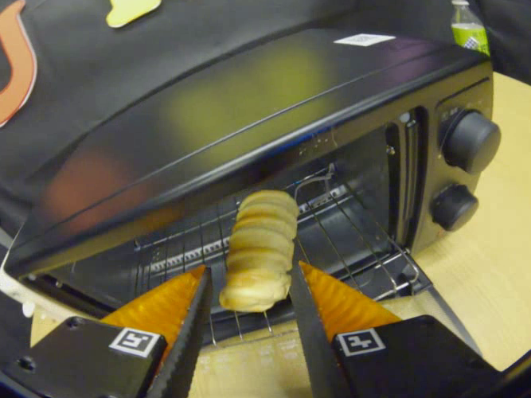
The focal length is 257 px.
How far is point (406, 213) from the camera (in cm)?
13.5
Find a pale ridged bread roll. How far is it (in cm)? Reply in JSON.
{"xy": [260, 256], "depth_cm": 14.6}
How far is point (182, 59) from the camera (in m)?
0.433
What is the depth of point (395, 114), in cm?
8.3
